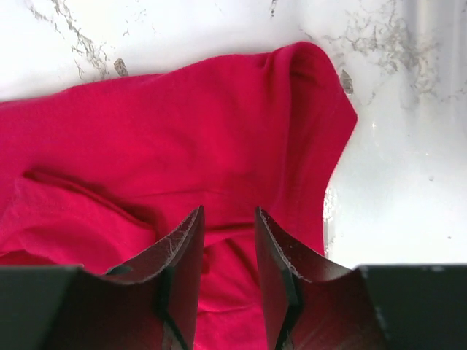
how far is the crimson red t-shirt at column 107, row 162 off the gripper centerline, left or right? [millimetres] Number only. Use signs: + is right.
-76
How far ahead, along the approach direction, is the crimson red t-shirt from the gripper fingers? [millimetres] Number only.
42
